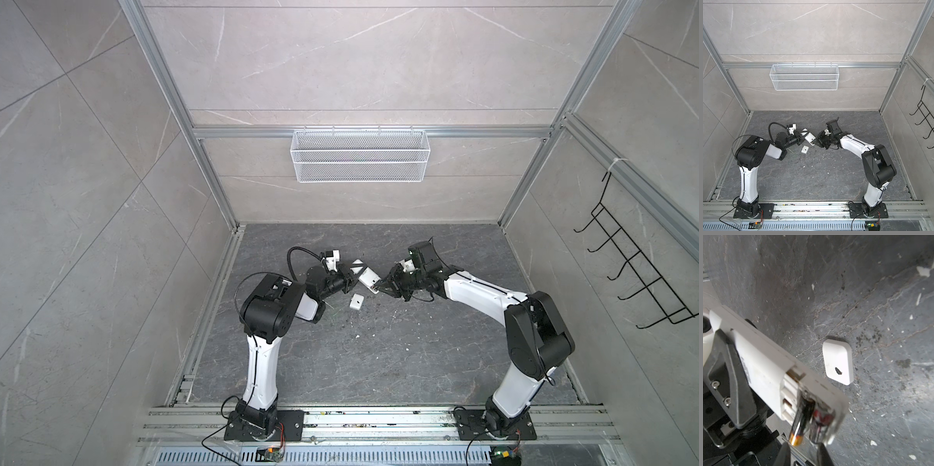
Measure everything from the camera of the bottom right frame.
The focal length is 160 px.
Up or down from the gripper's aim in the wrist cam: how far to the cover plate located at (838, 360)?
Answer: Up by 0.1 inches.
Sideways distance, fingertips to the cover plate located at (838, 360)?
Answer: Right by 1.8 inches.
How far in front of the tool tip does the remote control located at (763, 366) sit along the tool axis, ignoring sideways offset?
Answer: 0.8 inches.
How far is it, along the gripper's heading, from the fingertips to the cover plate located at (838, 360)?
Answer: 4.3 inches.
